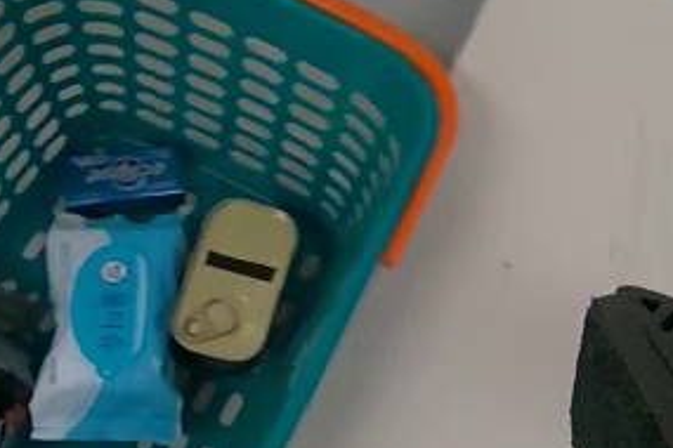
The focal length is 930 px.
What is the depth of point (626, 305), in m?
0.11
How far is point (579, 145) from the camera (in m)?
0.51
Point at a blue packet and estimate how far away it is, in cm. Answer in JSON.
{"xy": [105, 387], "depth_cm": 51.2}
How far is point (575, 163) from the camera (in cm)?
50.0
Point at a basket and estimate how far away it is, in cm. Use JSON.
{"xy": [53, 22], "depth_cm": 53.2}
